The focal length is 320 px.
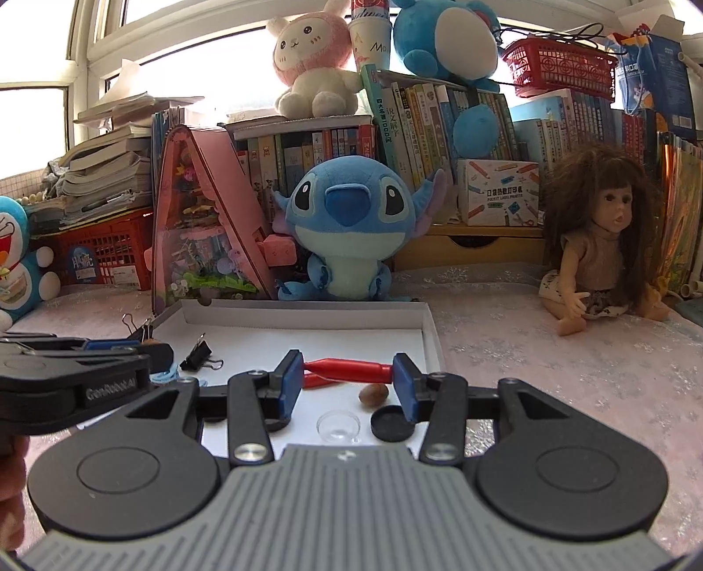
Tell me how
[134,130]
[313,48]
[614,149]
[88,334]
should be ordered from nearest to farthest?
1. [614,149]
2. [88,334]
3. [134,130]
4. [313,48]

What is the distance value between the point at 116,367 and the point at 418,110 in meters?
0.50

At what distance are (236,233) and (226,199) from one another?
0.04 meters

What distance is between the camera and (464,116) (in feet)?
1.34

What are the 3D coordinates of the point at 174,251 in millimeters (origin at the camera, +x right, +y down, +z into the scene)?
(-221, -35, 379)

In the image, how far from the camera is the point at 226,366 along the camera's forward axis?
0.30 m

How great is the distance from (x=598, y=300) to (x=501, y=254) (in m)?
0.16

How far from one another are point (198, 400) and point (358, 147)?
42.1cm

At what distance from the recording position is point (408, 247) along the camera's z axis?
45.2 cm

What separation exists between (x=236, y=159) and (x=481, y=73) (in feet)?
1.39

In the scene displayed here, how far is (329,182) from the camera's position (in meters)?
0.33

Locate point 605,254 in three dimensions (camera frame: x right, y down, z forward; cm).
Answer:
(33.4, -3.1, 32.6)

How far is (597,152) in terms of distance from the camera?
0.28m

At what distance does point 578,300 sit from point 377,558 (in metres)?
0.37

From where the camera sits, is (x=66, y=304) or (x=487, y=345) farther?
(x=66, y=304)

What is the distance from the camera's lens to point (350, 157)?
13.98 inches

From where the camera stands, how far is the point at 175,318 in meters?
0.36

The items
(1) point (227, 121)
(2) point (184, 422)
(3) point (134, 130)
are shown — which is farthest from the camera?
(1) point (227, 121)

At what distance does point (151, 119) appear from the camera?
0.44 meters

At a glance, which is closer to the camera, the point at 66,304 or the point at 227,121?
the point at 66,304

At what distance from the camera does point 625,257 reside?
1.042 ft

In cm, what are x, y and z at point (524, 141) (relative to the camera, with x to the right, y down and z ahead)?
(28.4, -22.0, 43.7)
